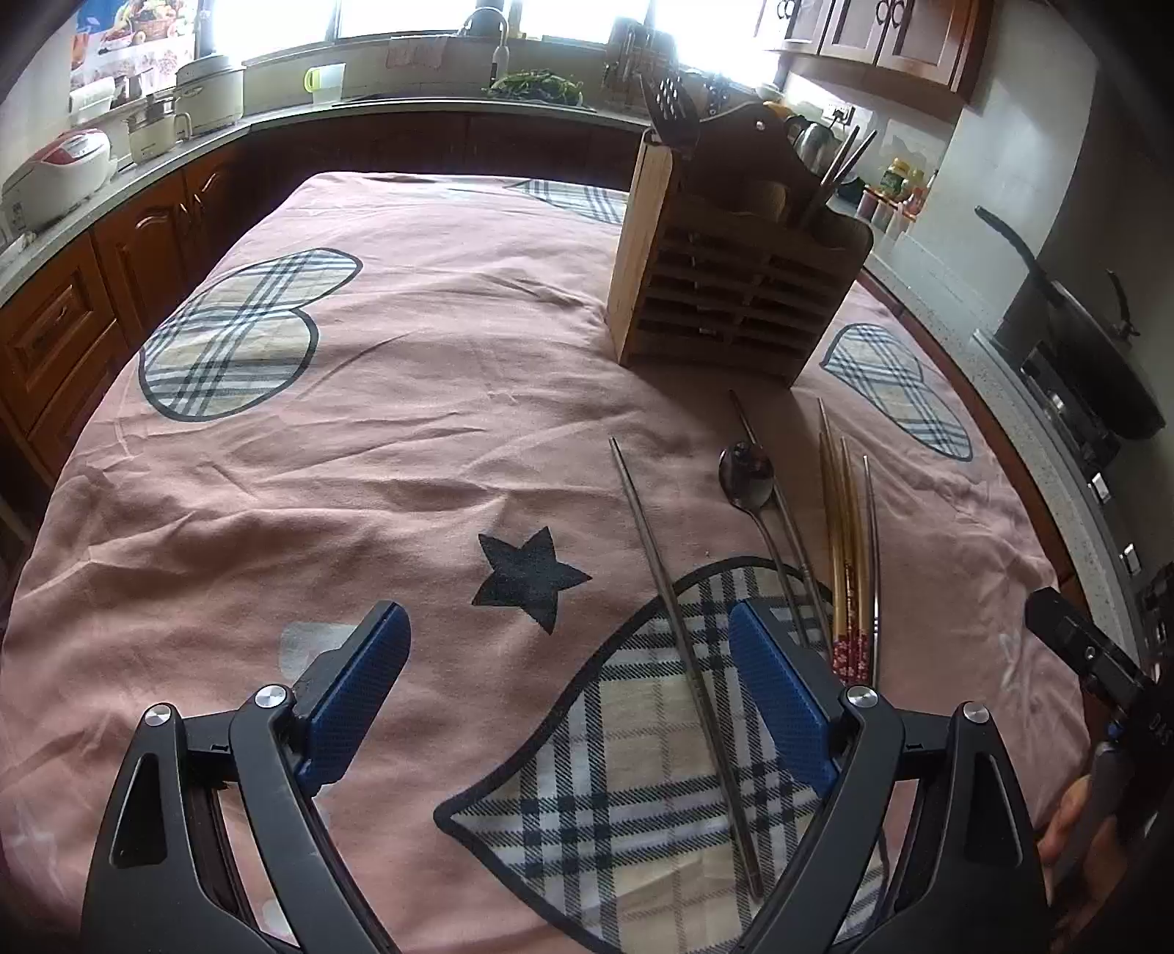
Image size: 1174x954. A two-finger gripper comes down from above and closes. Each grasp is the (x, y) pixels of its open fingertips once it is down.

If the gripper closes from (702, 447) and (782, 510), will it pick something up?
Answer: Yes

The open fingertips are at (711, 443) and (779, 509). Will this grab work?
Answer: Yes

